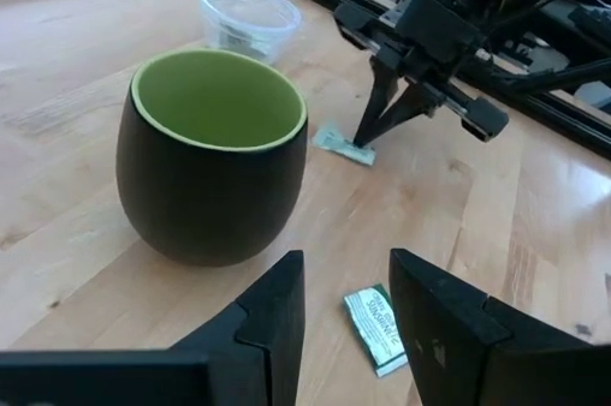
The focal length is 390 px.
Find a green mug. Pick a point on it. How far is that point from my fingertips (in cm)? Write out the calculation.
Where the fingertips would meet: at (344, 261), depth ~ 11.0 cm
Green mug: at (213, 133), depth ~ 23.9 cm
Forward = object depth - fingertip depth = 23.9 - 11.0 = 12.9 cm
Right of the fingertips ~ -6.9 cm
Down from the fingertips ~ -5.6 cm
Total distance = sqrt(forward**2 + right**2 + down**2) = sqrt(12.9**2 + (-6.9)**2 + (-5.6)**2) = 15.7 cm
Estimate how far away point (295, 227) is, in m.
0.287
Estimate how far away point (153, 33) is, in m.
0.407
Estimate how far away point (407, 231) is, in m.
0.319
